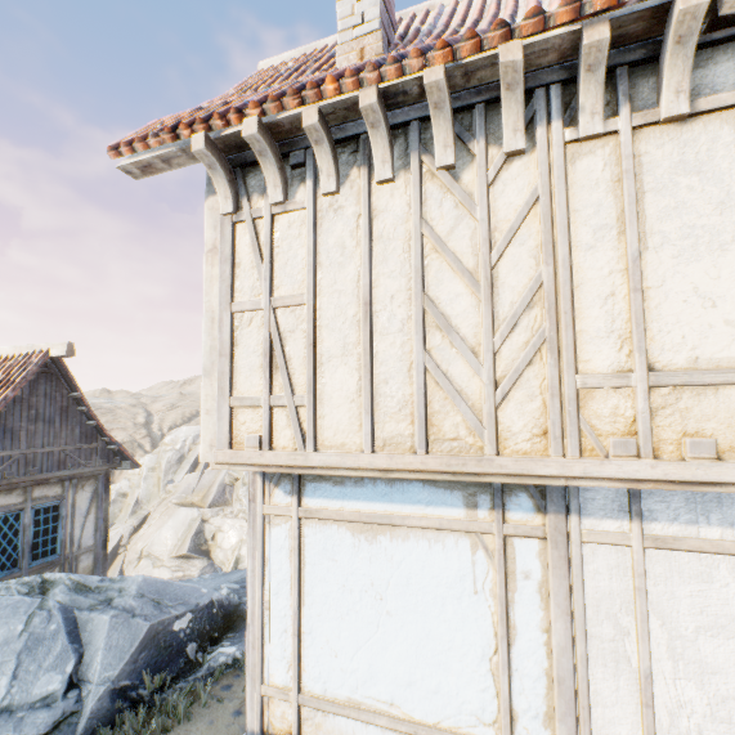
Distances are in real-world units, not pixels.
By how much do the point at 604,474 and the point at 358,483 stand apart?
7.02 ft

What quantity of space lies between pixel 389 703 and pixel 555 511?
2.35 m

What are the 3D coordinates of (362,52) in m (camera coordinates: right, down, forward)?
(-0.06, -3.35, 4.49)

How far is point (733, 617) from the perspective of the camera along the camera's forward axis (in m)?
2.91

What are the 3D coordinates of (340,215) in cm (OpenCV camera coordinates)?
(-24, -134, 368)

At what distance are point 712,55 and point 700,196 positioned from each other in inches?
37.7

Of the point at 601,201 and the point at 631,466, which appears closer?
the point at 631,466

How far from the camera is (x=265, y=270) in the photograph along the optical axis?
12.7 ft

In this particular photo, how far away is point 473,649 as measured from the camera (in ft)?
11.4

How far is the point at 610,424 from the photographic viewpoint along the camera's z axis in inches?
110

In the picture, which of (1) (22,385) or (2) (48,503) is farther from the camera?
(2) (48,503)

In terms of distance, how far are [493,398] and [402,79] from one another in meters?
2.51

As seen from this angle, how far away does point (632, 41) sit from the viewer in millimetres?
2842

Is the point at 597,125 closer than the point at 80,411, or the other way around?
the point at 597,125

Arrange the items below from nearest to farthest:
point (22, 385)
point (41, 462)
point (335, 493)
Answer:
point (335, 493), point (22, 385), point (41, 462)

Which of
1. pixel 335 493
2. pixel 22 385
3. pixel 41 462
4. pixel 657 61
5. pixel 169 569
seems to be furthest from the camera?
pixel 169 569

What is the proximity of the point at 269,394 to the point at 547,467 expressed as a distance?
2.36 meters

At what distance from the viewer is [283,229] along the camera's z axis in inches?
153

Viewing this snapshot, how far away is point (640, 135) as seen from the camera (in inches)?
115

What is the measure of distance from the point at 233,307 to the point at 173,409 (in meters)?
62.8

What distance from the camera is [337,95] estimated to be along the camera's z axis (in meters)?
3.36

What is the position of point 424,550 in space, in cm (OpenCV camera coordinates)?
(52, 168, 371)

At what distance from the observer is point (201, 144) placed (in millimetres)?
3698
